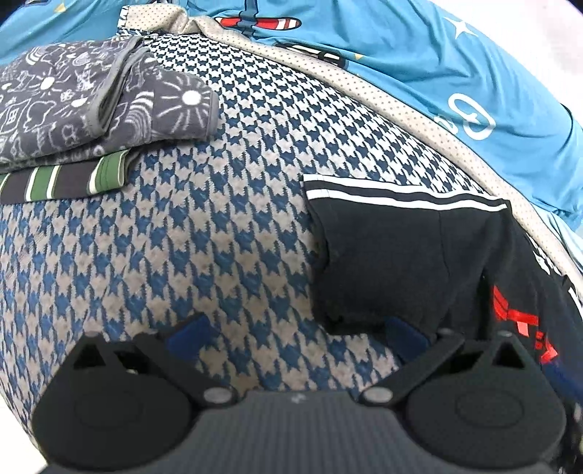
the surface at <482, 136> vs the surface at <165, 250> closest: The surface at <165, 250>.
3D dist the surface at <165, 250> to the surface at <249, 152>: 11.4 centimeters.
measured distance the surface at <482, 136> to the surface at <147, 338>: 41.6 centimeters.
